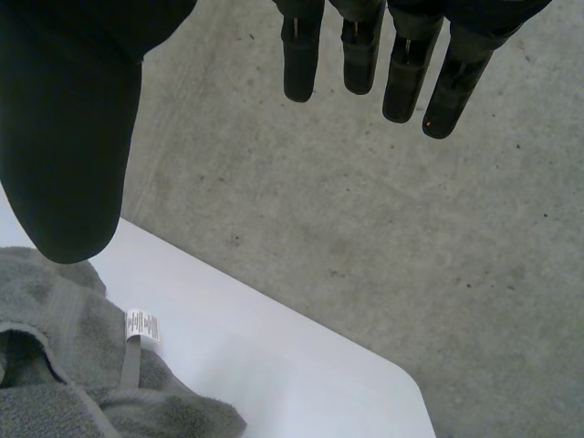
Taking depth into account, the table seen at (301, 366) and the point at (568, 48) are 67.1 cm apart.
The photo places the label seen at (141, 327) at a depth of 40.2 cm.
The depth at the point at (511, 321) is 67.7 cm.
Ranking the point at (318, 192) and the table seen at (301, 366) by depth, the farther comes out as the point at (318, 192).
